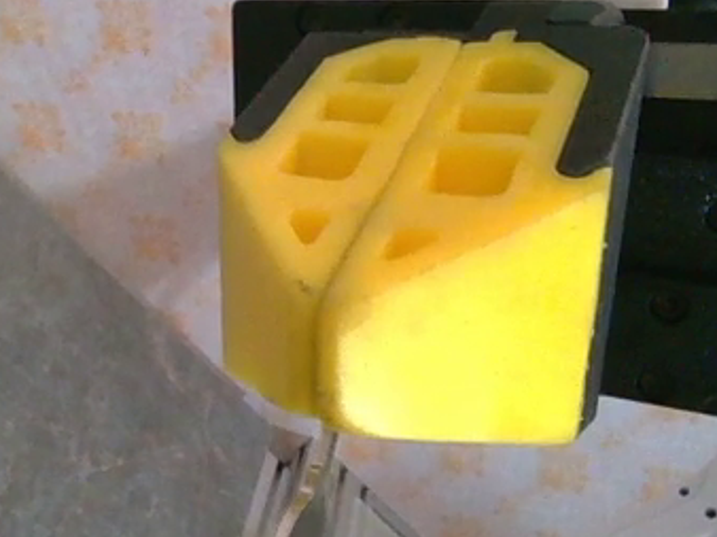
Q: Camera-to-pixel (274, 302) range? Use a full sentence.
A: In camera coordinates, pixel (274, 302) has a depth of 0.092m.
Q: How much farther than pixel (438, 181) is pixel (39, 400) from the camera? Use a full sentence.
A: The offset in depth of pixel (39, 400) relative to pixel (438, 181) is 0.451m.
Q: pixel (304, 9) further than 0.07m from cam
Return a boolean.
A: true
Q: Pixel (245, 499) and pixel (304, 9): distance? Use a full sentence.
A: The estimated distance from pixel (304, 9) to pixel (245, 499) is 0.566m.
